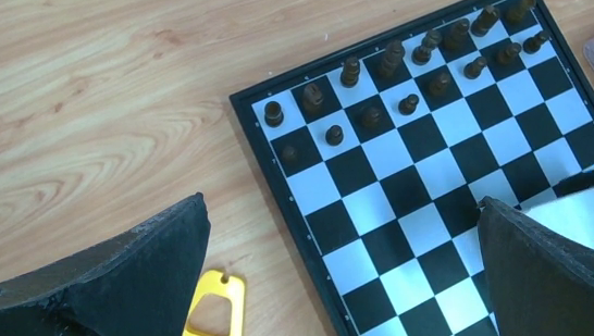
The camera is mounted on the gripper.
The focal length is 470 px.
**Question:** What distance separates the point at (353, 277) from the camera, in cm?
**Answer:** Around 39.3 cm

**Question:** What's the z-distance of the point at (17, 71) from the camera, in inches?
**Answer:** Around 17.2 in

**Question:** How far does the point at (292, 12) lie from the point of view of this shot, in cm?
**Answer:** Around 44.9 cm

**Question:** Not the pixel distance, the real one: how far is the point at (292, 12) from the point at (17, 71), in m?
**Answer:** Around 0.249 m

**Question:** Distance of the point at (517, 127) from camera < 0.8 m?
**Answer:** Yes

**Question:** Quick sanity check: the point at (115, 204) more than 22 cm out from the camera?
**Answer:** Yes

